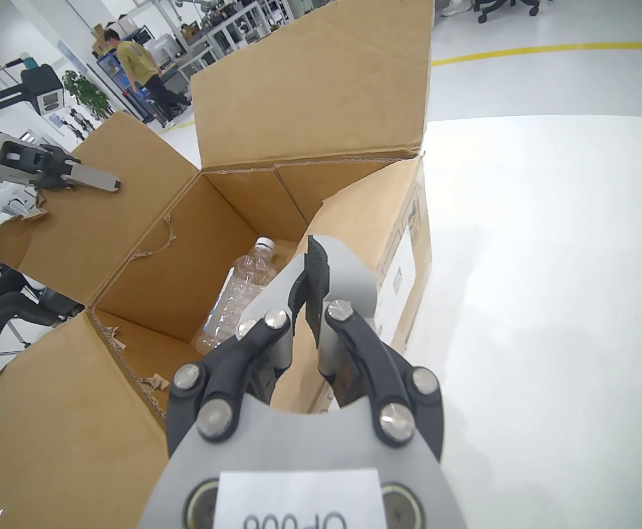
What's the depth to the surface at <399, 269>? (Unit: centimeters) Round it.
around 17 centimeters

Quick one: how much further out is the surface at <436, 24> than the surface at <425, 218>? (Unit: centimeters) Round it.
around 181 centimeters

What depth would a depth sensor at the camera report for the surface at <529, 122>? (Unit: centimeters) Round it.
around 33 centimeters

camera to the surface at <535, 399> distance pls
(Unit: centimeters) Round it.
around 18 centimeters

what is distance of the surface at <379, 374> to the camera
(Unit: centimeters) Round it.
around 7 centimeters

